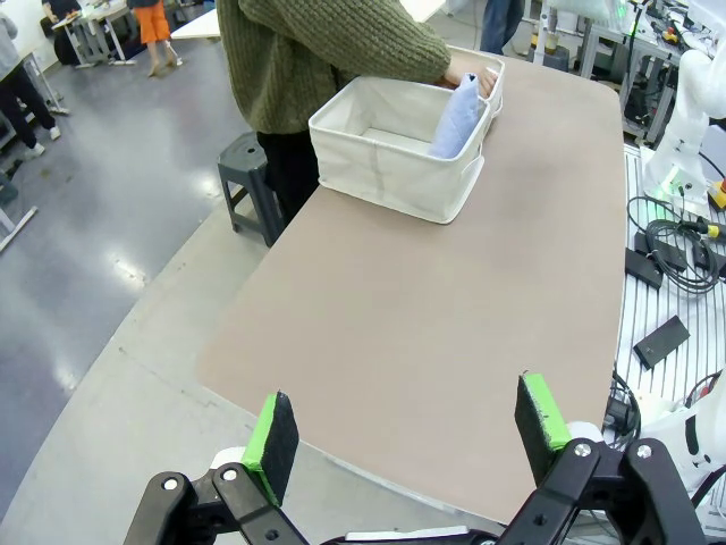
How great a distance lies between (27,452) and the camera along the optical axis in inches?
51.65

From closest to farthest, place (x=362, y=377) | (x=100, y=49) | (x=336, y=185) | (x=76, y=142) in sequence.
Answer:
(x=362, y=377), (x=336, y=185), (x=76, y=142), (x=100, y=49)

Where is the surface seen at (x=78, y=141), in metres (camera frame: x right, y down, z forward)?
(-2.360, -1.138, 2.745)

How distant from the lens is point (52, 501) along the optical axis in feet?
3.899

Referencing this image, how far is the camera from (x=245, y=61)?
2.527 ft

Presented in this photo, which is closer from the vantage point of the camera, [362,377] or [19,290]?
[362,377]

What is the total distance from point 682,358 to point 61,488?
6.968ft

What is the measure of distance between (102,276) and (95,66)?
3699mm

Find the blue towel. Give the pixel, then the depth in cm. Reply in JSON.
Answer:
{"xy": [461, 115], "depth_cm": 65.7}

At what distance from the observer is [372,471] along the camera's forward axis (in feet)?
1.594

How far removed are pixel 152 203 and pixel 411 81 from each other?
1.925m

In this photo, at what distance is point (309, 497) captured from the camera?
1209 mm

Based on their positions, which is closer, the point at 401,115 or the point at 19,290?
the point at 401,115

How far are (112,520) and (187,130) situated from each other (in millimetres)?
2438

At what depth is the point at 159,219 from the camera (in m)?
2.075

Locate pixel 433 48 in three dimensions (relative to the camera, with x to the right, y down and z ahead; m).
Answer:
(0.137, -0.427, 0.678)

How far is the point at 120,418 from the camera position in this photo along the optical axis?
1411 mm

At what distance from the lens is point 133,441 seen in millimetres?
1355
